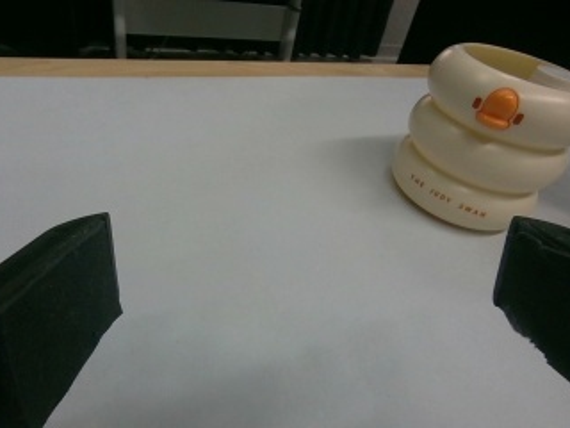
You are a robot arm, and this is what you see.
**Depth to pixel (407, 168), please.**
The camera is 27 cm from pixel (407, 168).

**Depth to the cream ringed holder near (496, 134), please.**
The camera is 22 cm from the cream ringed holder near (496, 134).

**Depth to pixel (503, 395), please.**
The camera is 18 cm from pixel (503, 395).

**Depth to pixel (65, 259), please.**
The camera is 7 cm from pixel (65, 259).

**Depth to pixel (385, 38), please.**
The camera is 267 cm from pixel (385, 38).

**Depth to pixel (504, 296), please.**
The camera is 8 cm from pixel (504, 296).

